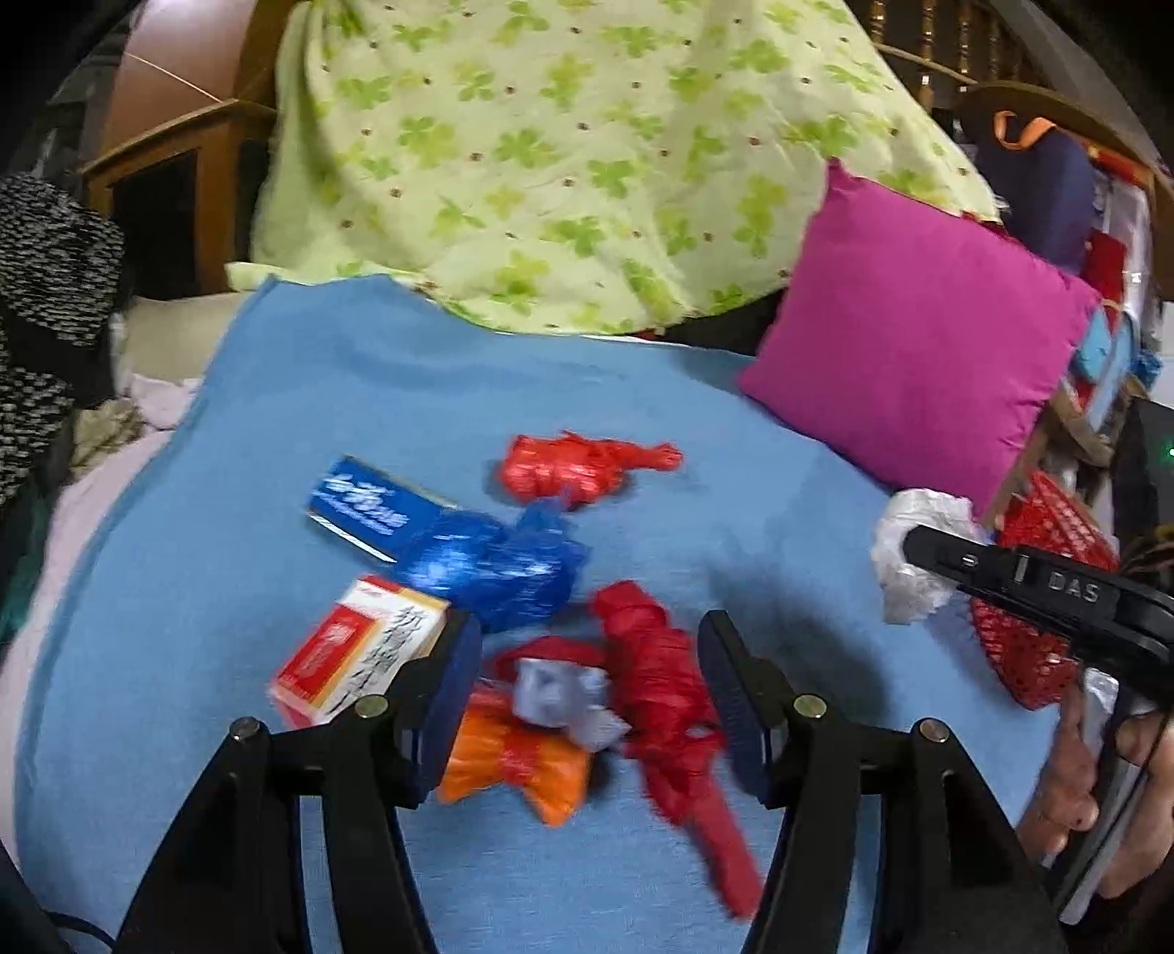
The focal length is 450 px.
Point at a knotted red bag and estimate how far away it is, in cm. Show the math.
Location: (580, 467)
Edges: (586, 504), (593, 439)
Apparent span = √((593 - 586)² + (504 - 439)²) = 65 px
Actual span ≈ 4.6 cm
Depth = focal length × actual span / apparent span = 450 × 4.6 / 65 = 31.8 cm
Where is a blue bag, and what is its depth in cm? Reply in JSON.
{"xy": [499, 566], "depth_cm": 20.5}
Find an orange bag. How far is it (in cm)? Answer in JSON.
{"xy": [513, 756], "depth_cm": 16.2}
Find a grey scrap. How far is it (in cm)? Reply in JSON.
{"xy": [558, 690], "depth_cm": 16.9}
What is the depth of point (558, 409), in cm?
44.9
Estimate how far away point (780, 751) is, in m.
0.068
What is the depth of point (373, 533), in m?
0.244
